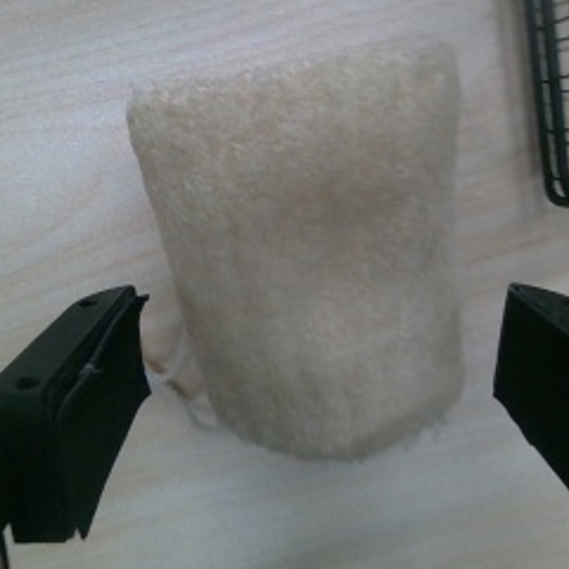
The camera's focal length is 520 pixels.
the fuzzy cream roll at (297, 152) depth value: 8.3 centimeters
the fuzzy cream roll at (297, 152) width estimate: 5.3 centimeters
